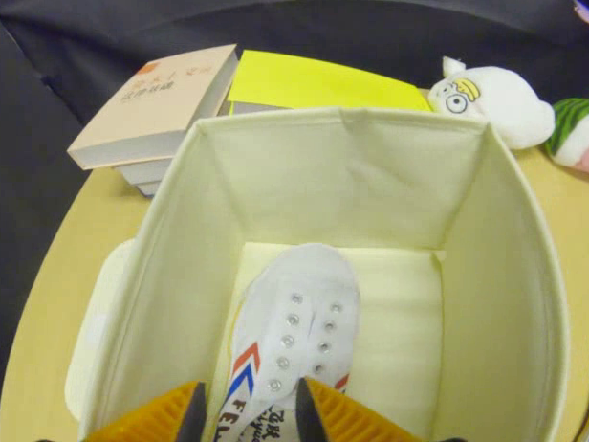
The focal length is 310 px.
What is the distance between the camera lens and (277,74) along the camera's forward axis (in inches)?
13.02

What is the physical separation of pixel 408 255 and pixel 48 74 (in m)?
0.770

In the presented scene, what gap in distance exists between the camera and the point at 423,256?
263mm

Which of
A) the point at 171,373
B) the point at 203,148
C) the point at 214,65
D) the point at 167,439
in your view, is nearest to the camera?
the point at 167,439

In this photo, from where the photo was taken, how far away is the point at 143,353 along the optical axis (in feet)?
0.381

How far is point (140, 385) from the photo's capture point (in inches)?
4.23

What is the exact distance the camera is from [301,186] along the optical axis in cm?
21.7

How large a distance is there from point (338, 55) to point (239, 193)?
428 mm

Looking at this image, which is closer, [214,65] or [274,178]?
[274,178]

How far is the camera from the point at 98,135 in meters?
0.271

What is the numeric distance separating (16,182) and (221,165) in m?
0.584

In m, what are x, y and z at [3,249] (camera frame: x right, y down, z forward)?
(-0.612, 0.042, 0.430)

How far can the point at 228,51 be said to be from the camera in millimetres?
372

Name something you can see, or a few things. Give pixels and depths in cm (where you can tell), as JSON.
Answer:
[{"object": "yellow sheet", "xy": [317, 83], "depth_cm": 33.5}, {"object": "white canvas shoe", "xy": [298, 312]}, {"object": "white plush toy", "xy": [494, 102]}, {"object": "cream fabric storage box", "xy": [499, 289], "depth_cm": 14.4}]

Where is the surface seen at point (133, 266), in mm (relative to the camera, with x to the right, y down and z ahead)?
(-69, 21, 118)

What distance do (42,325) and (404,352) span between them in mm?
412

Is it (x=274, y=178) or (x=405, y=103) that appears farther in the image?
(x=405, y=103)

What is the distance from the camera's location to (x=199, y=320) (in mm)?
178
